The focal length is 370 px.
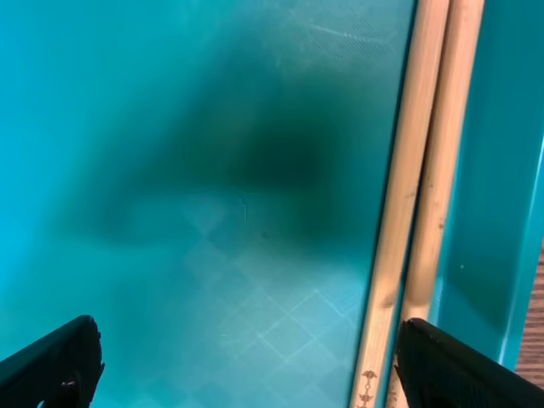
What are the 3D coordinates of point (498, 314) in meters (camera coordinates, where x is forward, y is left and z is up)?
(0.105, -0.063, -0.031)

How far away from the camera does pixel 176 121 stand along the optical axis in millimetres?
108

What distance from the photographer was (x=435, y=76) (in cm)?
9.9

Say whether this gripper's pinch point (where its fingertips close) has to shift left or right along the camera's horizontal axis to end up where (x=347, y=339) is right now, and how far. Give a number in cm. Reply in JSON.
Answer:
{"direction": "right", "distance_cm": 3.1}

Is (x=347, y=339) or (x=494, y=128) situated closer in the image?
(x=494, y=128)

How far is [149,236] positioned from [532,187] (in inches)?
4.24

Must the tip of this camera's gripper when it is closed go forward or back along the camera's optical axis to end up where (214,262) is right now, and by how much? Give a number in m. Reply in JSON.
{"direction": "forward", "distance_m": 0.024}

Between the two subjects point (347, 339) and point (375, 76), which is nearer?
point (375, 76)

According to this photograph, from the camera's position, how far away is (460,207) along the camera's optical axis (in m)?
0.11

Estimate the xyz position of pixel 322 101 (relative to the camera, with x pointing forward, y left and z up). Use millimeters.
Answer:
(104, -14, 29)

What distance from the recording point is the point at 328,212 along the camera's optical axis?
11.2cm

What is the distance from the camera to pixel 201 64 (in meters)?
0.10

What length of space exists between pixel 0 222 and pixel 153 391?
8.2 centimetres

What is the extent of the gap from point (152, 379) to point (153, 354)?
0.01 metres

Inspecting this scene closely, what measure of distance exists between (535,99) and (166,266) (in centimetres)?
11.2

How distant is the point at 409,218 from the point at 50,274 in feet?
0.40

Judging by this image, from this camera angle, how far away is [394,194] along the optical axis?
107mm

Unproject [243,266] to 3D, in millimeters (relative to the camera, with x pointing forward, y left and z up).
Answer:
(119, 10, -20)

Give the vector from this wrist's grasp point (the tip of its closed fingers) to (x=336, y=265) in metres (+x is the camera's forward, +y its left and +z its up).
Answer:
(0.022, -0.026, 0.015)

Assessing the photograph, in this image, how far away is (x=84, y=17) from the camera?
0.10 metres

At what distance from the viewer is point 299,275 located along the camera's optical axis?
118 millimetres

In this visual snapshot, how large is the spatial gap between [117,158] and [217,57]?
0.143 feet

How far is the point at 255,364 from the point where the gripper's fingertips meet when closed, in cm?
4.0

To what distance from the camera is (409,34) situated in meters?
0.10

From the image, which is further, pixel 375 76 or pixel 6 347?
pixel 6 347
